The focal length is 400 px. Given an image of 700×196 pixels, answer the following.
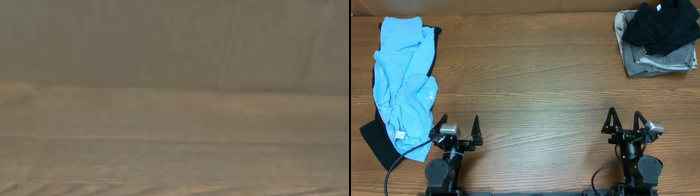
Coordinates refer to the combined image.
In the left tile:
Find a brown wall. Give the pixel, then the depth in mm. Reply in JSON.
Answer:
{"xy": [123, 0], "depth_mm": 570}

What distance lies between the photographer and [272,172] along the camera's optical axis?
0.456 metres

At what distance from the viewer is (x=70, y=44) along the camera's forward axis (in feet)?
1.907

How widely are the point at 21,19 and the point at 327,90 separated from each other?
503 millimetres

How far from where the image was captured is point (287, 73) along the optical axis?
2.239ft

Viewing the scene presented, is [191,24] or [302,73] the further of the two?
[302,73]

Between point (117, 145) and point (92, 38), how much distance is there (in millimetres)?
195

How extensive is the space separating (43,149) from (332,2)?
47.3cm

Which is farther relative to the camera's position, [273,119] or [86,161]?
[273,119]

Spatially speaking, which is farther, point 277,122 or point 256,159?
point 277,122

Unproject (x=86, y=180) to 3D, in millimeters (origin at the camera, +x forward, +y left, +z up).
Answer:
(392, 88, -83)

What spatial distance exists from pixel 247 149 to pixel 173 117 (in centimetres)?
11.0

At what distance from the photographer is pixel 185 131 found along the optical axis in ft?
1.692

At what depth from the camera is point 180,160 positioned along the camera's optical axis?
1.475ft

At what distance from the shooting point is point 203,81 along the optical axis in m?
0.654

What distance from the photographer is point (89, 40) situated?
58.5 centimetres

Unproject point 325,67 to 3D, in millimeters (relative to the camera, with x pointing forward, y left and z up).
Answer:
(694, -242, 47)

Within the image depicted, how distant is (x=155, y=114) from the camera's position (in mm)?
545
